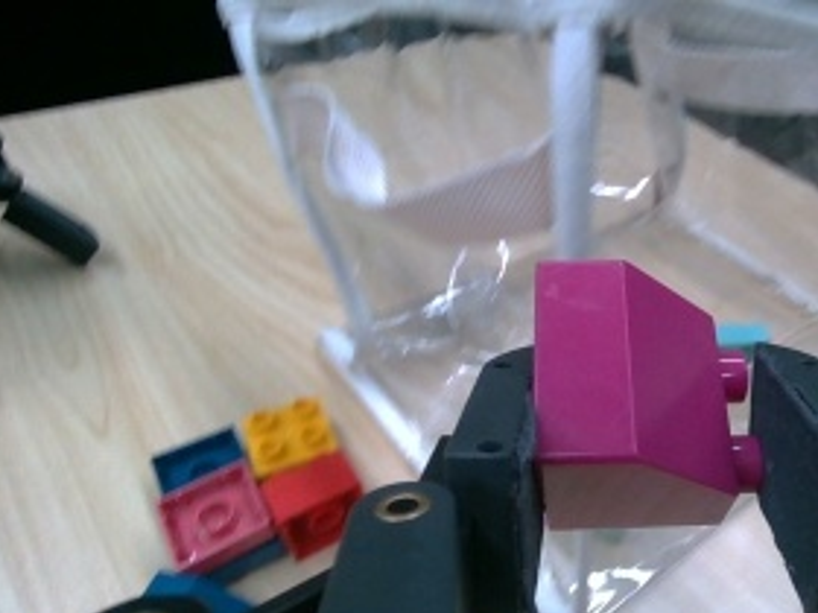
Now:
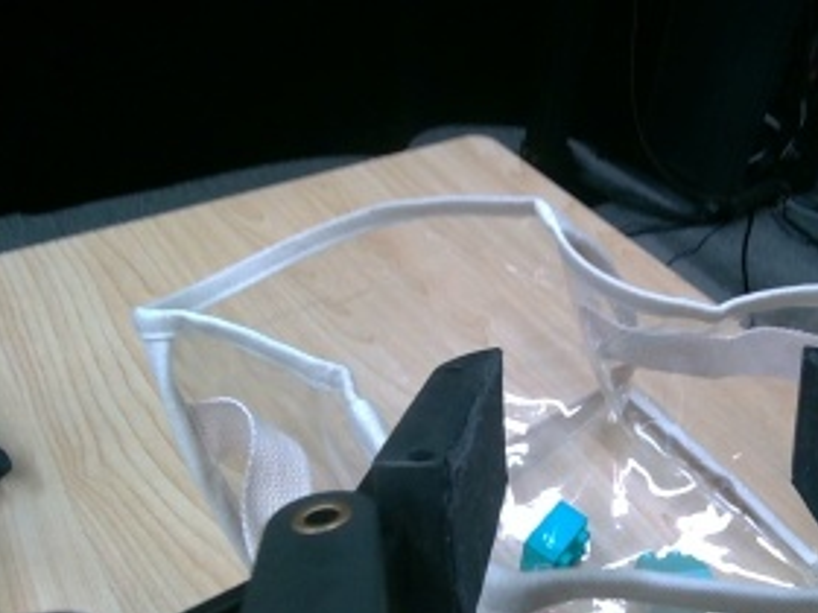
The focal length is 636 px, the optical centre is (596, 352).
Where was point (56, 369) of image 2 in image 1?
[131, 188]
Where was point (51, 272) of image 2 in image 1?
[119, 120]
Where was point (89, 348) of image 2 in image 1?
[159, 174]
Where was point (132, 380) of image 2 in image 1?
[201, 198]
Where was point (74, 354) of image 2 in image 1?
[146, 179]
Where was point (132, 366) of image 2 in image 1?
[200, 188]
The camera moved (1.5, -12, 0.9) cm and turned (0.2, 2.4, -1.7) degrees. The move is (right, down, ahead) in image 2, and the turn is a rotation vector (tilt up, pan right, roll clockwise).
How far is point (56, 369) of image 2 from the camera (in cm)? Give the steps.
Match in image 1: (131, 188)
Lens distortion: small
With the camera's turn undone = (131, 188) rotated by (-0.2, -2.4, 1.7) degrees = (95, 171)
Parallax in y = 171 - 369 = -198 px
Pixels from centre = 171 - 352 = -181 px
Depth = (focal length * move down - pixels from centre * move ahead) / parallax = (636 * (-12) - (-181) * 0.9) / (-198) = (-7632 - (-162.9)) / (-198) = -7469.1 / (-198) = 37.7 cm
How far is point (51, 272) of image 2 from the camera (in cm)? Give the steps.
Match in image 1: (119, 120)
Lens distortion: small
With the camera's turn undone = (119, 120) rotated by (-0.2, -2.4, 1.7) degrees = (84, 100)
Parallax in y = 100 - 272 = -172 px
Pixels from centre = 100 - 352 = -252 px
Depth = (focal length * move down - pixels from centre * move ahead) / parallax = (636 * (-12) - (-252) * 0.9) / (-172) = (-7632 - (-226.8)) / (-172) = -7405.2 / (-172) = 43.1 cm
